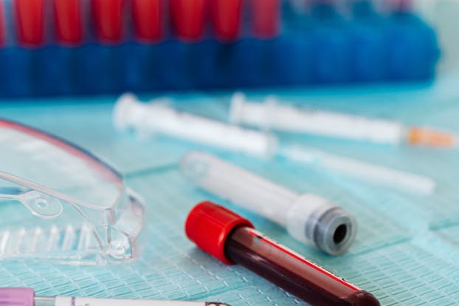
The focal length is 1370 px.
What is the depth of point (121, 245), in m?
0.41
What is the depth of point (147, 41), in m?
0.53
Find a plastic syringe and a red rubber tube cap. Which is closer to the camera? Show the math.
Plastic syringe: pixel (254, 143), depth: about 47.9 cm
Red rubber tube cap: pixel (212, 228), depth: about 40.6 cm
Depths: 40.6 < 47.9
Closer: red rubber tube cap
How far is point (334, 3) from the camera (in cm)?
57.7
